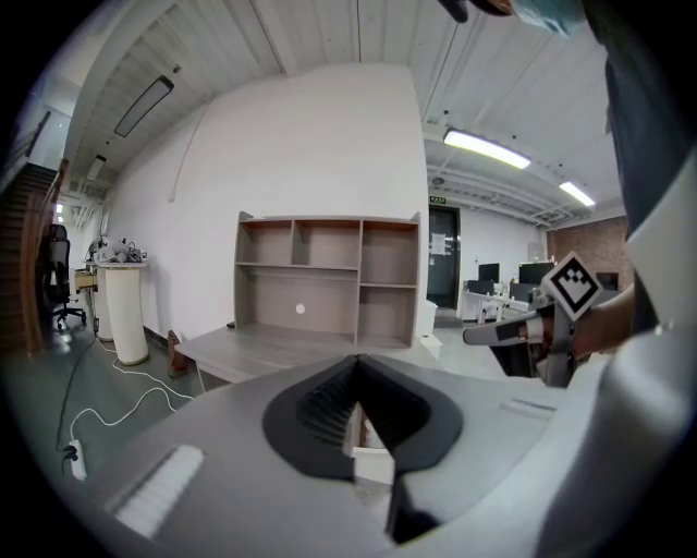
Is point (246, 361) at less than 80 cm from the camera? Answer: Yep.
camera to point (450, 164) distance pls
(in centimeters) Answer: Looks like 207.9 cm.
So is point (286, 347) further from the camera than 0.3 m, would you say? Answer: Yep.
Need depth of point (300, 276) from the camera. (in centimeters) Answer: I'd estimate 81.2 cm.
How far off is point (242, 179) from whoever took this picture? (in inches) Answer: Depth: 33.0 in.
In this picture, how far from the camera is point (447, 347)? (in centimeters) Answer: It's 223.5 cm away.
